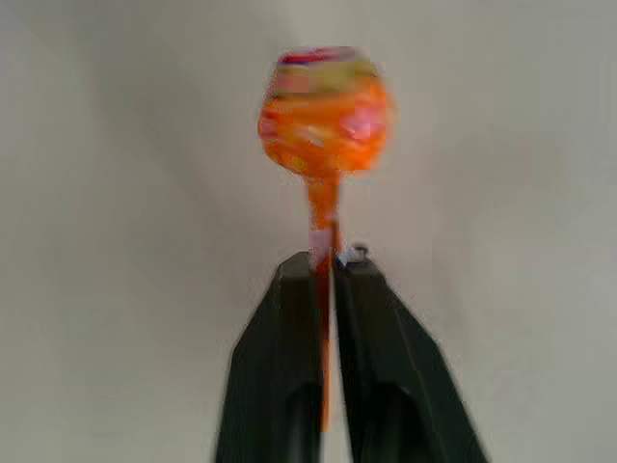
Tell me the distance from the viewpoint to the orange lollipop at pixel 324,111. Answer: around 0.075m
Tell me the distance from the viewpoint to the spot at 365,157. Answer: around 0.080m
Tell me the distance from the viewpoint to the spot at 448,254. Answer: around 0.110m
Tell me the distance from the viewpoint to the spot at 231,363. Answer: around 0.066m
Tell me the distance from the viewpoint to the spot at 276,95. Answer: around 0.079m
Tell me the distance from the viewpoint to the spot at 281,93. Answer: around 0.078m
